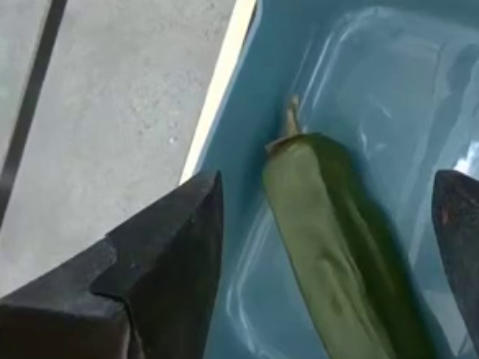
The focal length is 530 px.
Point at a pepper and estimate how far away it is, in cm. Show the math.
Pixel: (345, 256)
Opposite edges: (293, 272), (392, 235)
Size in the image = √((392 − 293)² + (272 − 235)²) = 106 px
Real size ≈ 4.4 cm
Distance = focal length × real size / size in the image = 530 × 4.4 / 106 = 22.0 cm
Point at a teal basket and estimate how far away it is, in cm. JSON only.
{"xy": [468, 61], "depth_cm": 22.8}
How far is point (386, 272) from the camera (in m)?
0.213
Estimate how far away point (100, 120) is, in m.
1.451
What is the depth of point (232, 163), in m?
0.238
